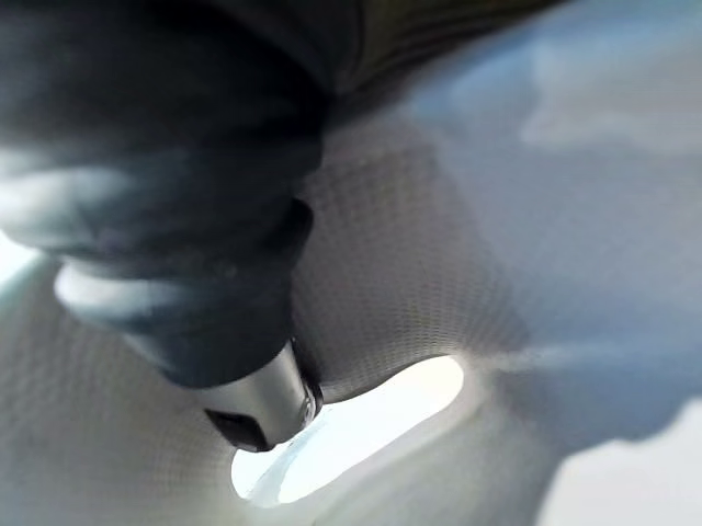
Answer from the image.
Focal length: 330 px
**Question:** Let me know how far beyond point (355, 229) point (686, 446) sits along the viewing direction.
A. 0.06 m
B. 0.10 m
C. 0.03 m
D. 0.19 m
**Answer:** C.

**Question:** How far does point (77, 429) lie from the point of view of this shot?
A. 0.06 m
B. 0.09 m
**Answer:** A.

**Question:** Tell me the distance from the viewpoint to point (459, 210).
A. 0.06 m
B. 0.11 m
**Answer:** A.

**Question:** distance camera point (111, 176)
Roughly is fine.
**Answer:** 0.04 m

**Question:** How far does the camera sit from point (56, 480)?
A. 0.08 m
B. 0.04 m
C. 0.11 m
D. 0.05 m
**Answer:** D.

